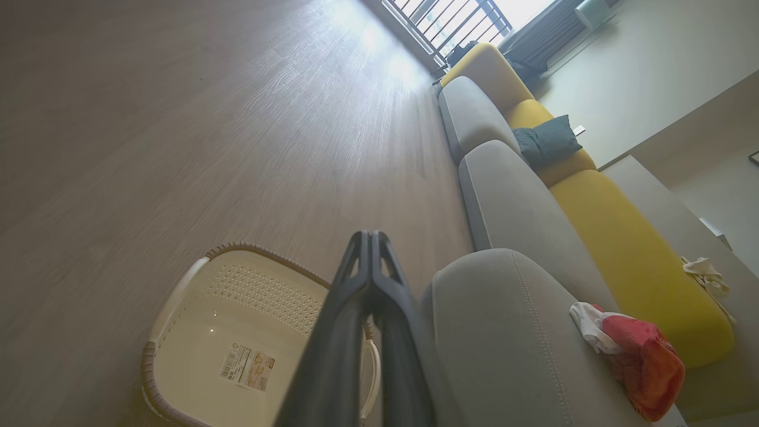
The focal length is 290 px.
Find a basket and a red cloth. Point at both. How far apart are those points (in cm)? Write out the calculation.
Basket: at (233, 327), depth ~ 48.4 cm
Red cloth: at (647, 368), depth ~ 49.4 cm
Difference in the image plane ~ 73.2 cm
Depth difference = 49.4 - 48.4 = 1.0 cm
Straight-line distance = sqrt(difference in the image plane**2 + depth difference**2) = sqrt(73.2**2 + 1.0**2) = 73.2 cm
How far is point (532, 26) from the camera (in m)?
3.104
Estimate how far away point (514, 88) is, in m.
2.629
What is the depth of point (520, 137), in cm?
211.1
